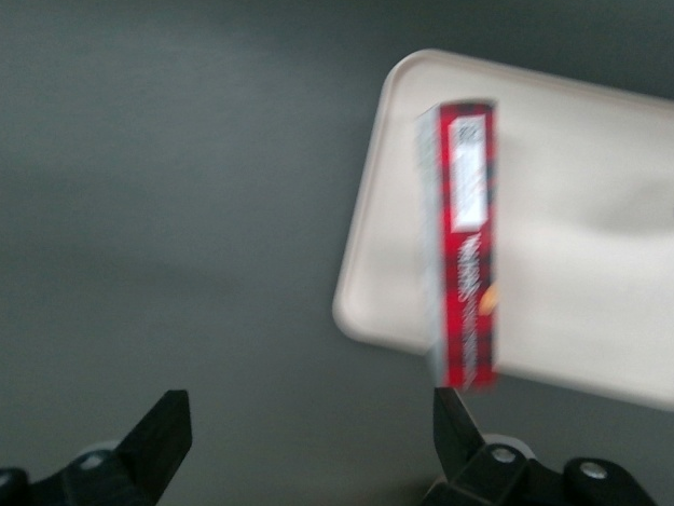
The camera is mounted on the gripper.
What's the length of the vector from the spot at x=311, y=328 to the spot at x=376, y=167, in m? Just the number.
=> 0.171
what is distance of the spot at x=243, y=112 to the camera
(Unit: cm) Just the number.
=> 38.0
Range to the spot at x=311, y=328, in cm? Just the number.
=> 42.2
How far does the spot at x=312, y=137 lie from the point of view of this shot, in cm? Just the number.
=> 38.1
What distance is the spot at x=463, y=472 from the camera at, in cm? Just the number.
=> 9.7
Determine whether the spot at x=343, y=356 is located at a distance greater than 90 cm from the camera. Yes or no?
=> no
